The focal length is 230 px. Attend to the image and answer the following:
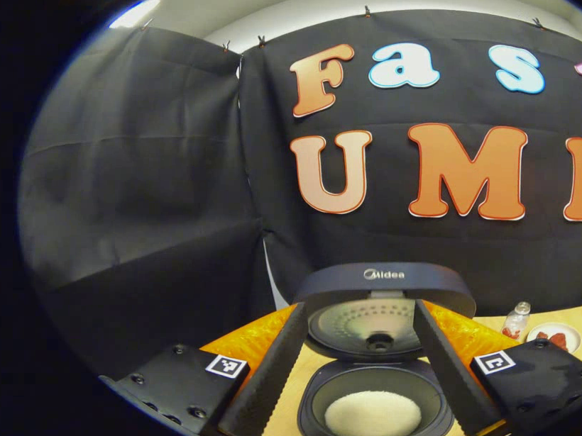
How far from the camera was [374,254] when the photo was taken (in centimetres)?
72.3

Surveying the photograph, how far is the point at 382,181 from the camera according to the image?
0.638 meters

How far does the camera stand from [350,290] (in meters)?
0.194

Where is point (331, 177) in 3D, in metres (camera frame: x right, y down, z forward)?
(0.135, -0.158, 0.759)

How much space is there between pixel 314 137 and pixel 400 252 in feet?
1.780

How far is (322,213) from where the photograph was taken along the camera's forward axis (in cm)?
82.5

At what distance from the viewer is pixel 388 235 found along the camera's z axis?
66.6cm

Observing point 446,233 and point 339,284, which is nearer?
point 339,284

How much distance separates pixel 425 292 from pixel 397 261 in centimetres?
55.3

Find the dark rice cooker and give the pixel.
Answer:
[375,417]

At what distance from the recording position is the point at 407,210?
60.5 centimetres

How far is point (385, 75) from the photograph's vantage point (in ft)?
1.825

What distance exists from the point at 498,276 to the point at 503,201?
27.1 centimetres

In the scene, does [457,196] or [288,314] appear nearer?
[288,314]

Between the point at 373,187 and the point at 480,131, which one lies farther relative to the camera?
the point at 373,187

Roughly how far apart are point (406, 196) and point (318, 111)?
18.37 inches

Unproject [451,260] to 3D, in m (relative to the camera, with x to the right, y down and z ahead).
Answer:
(0.464, 0.154, 0.538)

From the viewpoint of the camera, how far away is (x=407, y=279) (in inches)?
7.04
